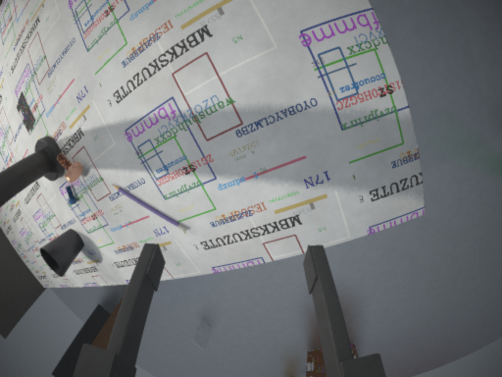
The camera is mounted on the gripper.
1. Need depth of the pen from the camera. Reply in plain English.
In camera coordinates, the pen has a depth of 339 millimetres.
2. How far is the bolt at (71, 195) from the end of the gripper fingers? Reply in plain English.
The straight-line distance between the gripper tips and the bolt at (71, 195) is 406 millimetres.
3. Side offset from my fingertips to the pen? Reply in plain English.
The lateral move that lines the hand up with the pen is 140 millimetres to the left.
4. How far left or right should I steer the arm to line up with the bolt at (72, 169)? Reply in plain English.
With respect to the gripper tips, the lateral displacement of the bolt at (72, 169) is 283 millimetres to the left.
5. Forward distance along the gripper's pointing direction, fingertips to the bolt at (72, 169)? Reply in plain English.
Counting only the direction the gripper points, the bolt at (72, 169) is ahead of the jaw tips by 180 millimetres.
